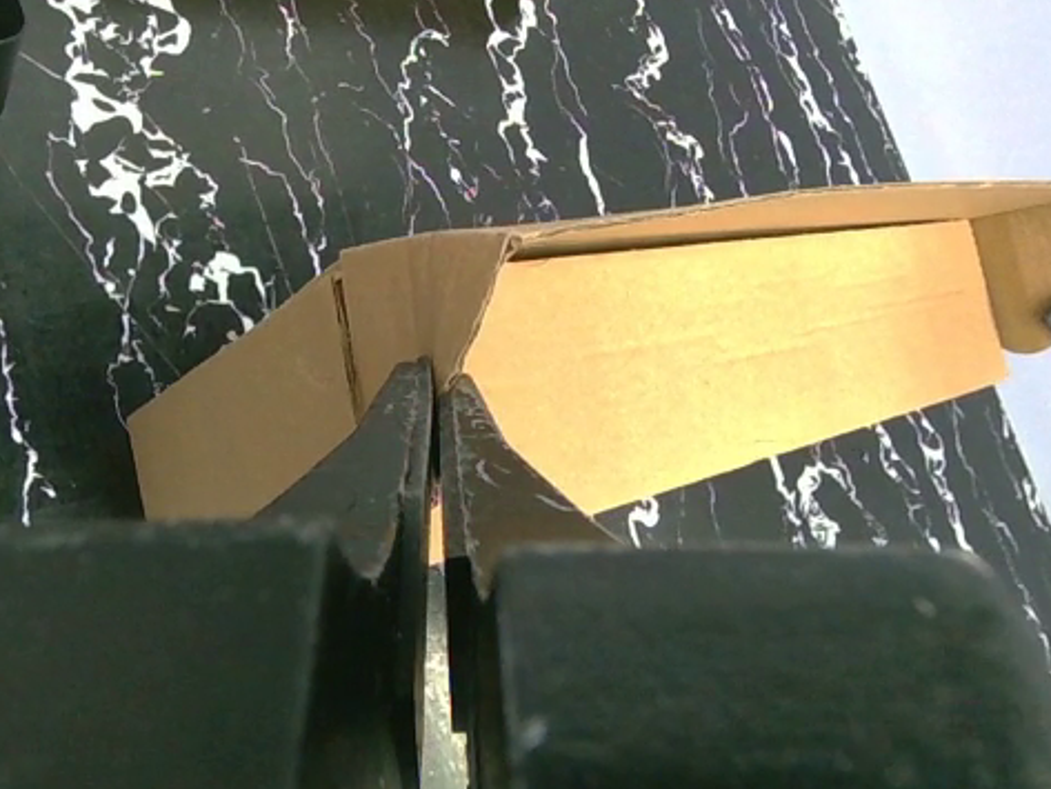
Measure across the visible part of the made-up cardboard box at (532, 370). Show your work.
Physical size: about 32.2 cm
Edges: (132, 416), (1044, 313)
Size in pixels = sqrt((1044 - 132)^2 + (416 - 313)^2) = 918 px
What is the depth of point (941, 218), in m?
0.30
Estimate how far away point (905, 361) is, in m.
0.27
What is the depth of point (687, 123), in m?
0.56
